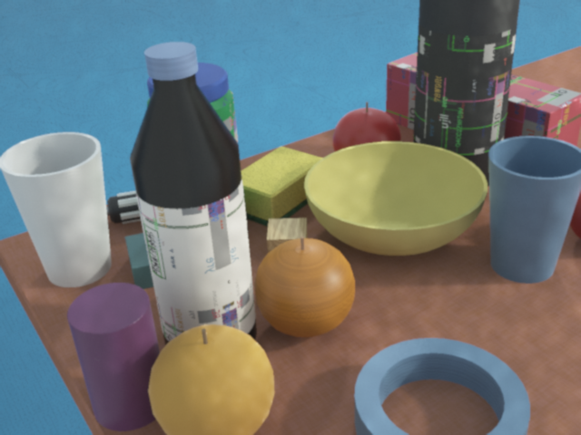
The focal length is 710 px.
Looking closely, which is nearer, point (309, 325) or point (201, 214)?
point (201, 214)

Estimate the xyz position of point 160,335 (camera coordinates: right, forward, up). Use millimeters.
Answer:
(-98, 535, -89)

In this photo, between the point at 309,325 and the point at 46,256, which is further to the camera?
the point at 46,256

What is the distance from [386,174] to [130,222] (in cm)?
24.9

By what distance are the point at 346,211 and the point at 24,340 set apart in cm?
109.6

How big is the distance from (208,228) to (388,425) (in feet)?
0.53

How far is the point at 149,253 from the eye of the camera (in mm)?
473

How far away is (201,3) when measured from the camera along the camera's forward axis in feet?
12.42

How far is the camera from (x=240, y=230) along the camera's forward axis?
468 millimetres

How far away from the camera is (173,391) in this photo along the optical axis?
405mm

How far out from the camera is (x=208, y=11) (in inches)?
143.45

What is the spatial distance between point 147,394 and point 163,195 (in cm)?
12.8

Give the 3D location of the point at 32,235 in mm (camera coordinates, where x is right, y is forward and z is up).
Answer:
(-207, 569, -14)

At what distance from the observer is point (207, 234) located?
1.468 ft

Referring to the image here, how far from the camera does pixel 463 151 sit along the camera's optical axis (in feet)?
2.20

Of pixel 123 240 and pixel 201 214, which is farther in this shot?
pixel 123 240

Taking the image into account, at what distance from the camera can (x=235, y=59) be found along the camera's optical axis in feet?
9.81
